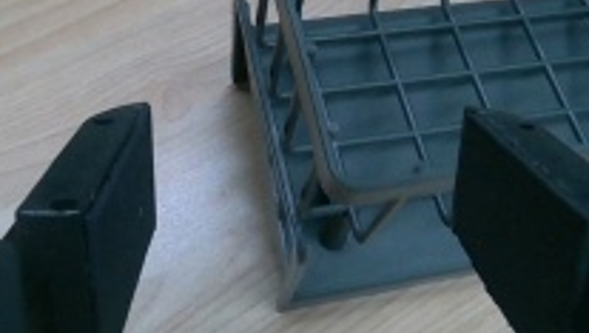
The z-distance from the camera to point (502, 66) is 23 centimeters.
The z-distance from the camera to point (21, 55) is 24 centimeters.
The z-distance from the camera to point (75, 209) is 7 centimeters.
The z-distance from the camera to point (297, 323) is 21 centimeters.
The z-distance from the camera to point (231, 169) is 23 centimeters.
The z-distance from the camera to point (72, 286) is 7 centimeters.
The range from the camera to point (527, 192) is 8 centimeters.
